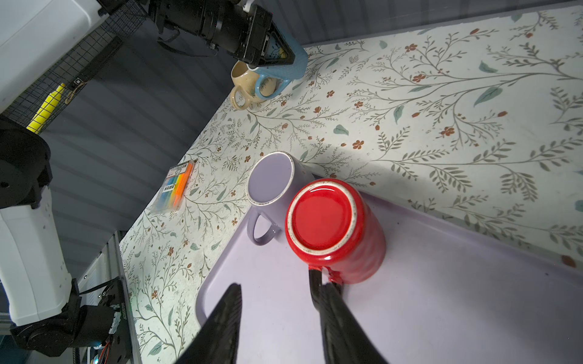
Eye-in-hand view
(1) For this image, is the tan mug at x=243, y=79 less than 40 inches away from the camera?
Solution: Yes.
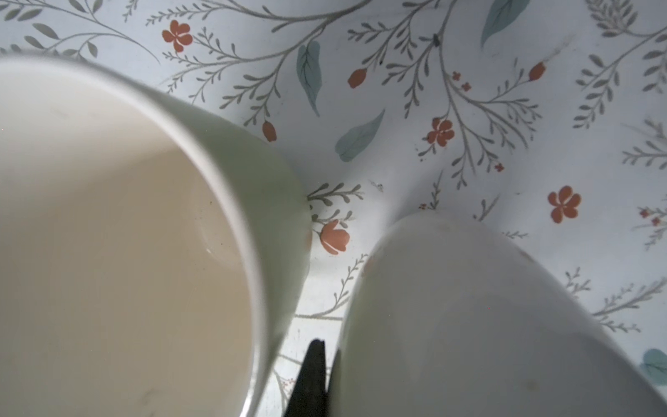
(2) For this image, is point x=334, y=325 less than 10 inches away from the camera?
Solution: Yes.
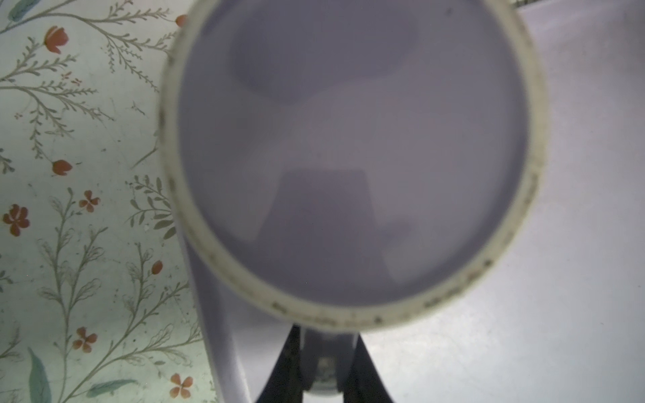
(3) For this image, is point x=111, y=275 less than 2.5 inches away from the camera?
Solution: No.
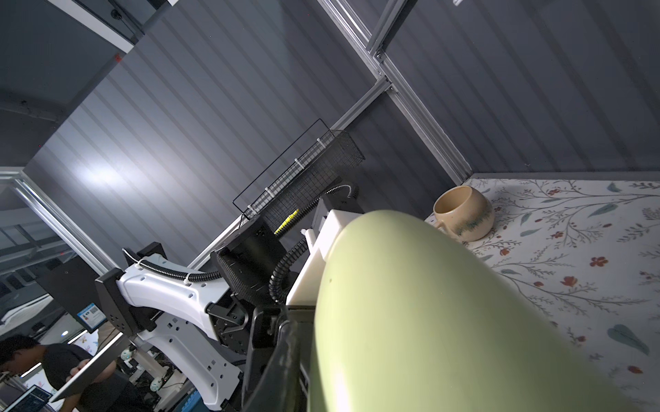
(4) For this image, is the mug at x=470, y=218 less than 10 inches away from the camera?
Solution: No.
